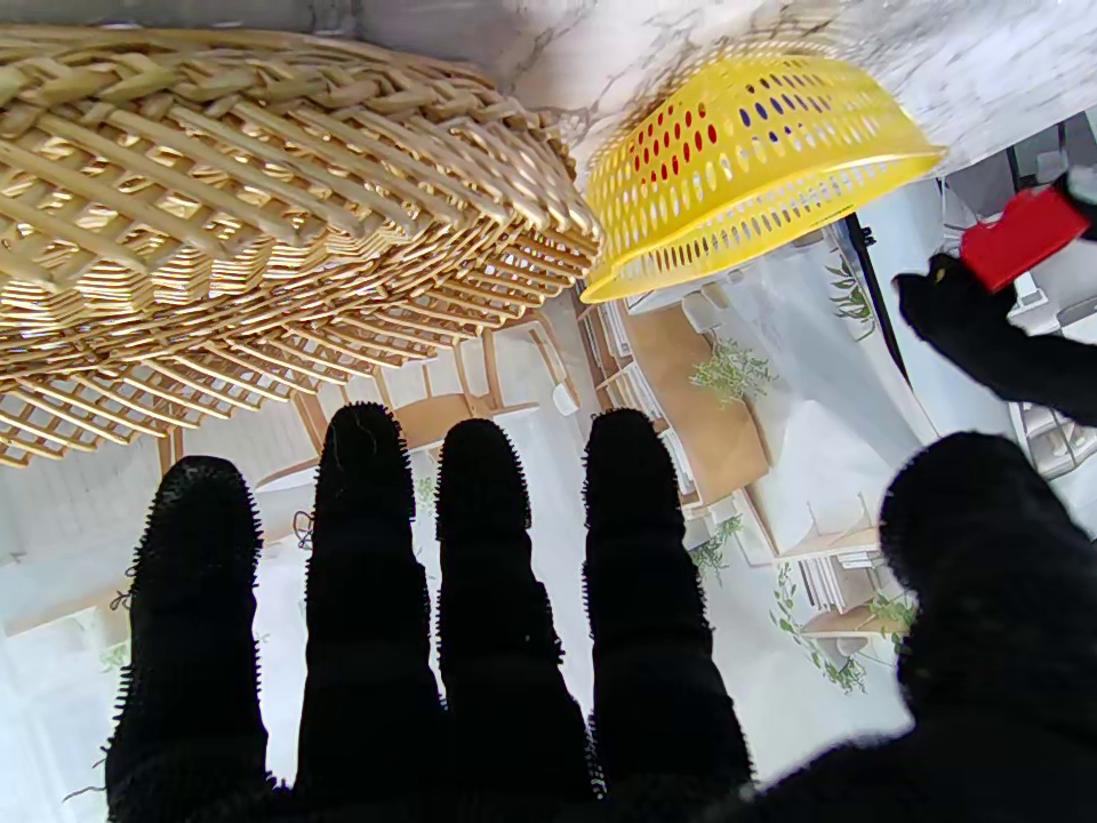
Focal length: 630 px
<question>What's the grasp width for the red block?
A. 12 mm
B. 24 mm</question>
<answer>B.</answer>
